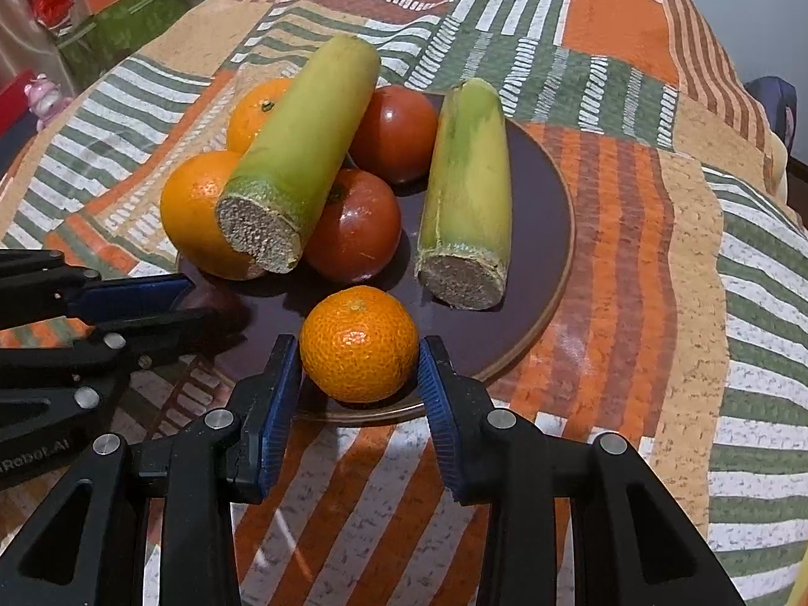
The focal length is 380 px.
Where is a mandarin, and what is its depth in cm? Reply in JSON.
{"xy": [360, 343], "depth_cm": 10.6}
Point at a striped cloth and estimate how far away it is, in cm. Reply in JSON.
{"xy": [676, 229], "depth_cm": 13.8}
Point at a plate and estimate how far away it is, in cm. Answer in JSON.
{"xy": [555, 222], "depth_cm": 14.3}
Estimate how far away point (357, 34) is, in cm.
30.6
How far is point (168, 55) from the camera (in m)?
0.328
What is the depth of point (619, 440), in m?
0.062
